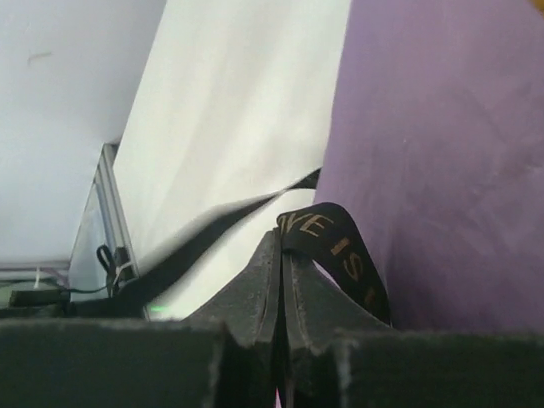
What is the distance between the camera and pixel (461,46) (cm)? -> 16.3 centimeters
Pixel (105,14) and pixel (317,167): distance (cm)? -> 45.1 centimeters
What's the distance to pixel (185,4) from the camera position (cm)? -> 47.3 centimeters
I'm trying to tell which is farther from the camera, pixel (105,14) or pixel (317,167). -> pixel (105,14)
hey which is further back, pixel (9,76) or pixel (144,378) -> pixel (9,76)
